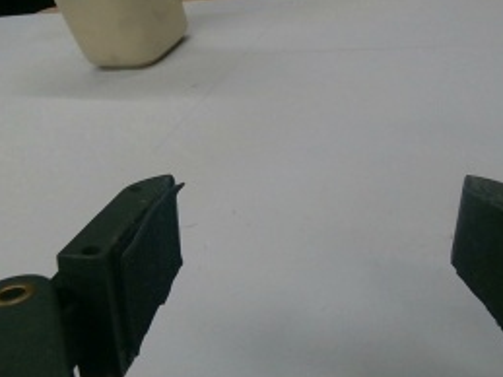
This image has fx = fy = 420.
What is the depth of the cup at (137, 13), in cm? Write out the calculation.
Real span ≈ 10.0 cm
Edges: (63, 13), (185, 13)
Span in the image = 185 - 63 = 122 px
Depth = focal length · real span / span in the image = 420 · 10.0 / 122 = 34.4 cm
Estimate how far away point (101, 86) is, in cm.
35.2
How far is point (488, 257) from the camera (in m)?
0.088
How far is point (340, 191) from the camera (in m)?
0.200
